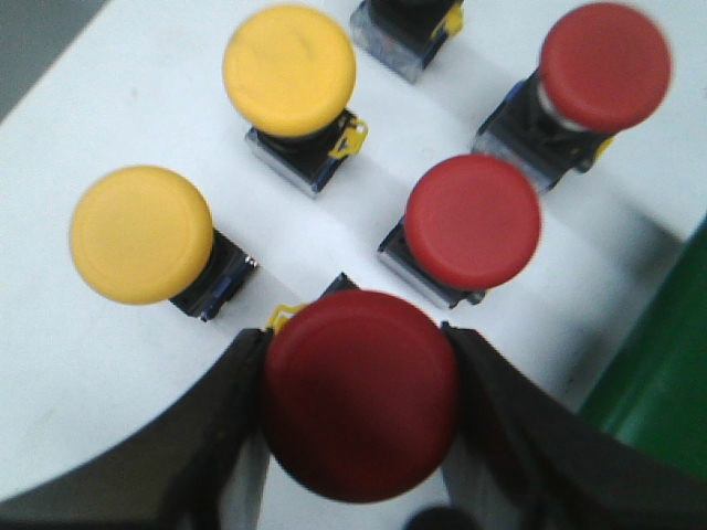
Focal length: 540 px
From the camera's view, to reach the red mushroom-cap button at <604, 55>, which way must the yellow button at <140, 223> travel horizontally?
=> right
In the image, does the red mushroom-cap button at <604, 55> appear up or down from the yellow button at <140, 223>?
=> up
Quick one: the yellow button at <140, 223> wider than 5 centimetres?
=> No
